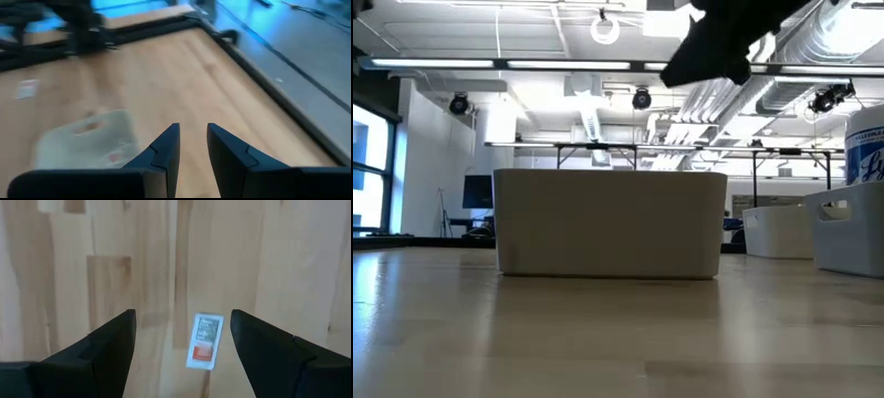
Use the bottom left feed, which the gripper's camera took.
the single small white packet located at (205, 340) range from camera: 225 mm
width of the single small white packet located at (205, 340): 32 mm
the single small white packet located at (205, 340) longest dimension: 64 mm
